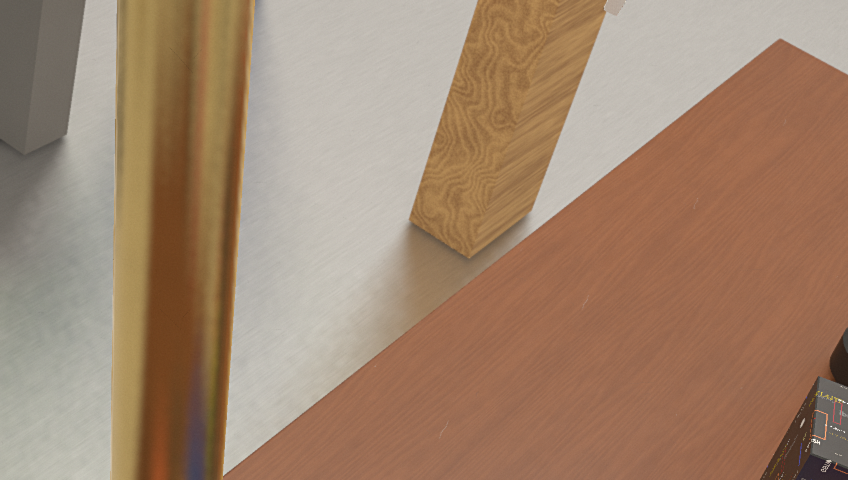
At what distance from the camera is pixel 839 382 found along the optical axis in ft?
4.061

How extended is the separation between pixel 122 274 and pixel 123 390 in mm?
61

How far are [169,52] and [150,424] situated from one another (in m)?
0.182

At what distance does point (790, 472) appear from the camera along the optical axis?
2.888 ft

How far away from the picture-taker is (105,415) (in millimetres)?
1896

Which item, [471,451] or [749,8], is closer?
[471,451]

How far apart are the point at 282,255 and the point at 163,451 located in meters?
1.534

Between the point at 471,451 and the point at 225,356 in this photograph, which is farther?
the point at 471,451

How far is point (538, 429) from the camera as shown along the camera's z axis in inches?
43.89

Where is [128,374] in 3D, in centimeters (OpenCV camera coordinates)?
(-12.8, 5.8, 67.1)

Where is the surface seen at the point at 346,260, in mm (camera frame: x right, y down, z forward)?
(-112, 30, 2247)

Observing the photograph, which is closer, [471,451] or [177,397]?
[177,397]

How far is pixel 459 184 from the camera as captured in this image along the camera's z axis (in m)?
2.271

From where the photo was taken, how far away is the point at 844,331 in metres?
1.252

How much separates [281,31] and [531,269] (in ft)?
4.980

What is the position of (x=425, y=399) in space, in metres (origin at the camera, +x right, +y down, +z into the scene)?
(0.001, 0.114, 1.109)

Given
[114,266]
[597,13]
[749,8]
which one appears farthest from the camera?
[749,8]

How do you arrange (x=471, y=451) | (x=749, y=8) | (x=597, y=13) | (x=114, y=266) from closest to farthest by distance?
(x=114, y=266) → (x=471, y=451) → (x=597, y=13) → (x=749, y=8)

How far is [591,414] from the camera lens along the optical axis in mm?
1142

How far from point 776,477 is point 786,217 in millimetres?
546

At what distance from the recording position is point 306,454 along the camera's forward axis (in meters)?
1.038

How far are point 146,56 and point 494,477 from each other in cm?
55.6

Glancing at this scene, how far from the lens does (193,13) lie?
57.2 cm
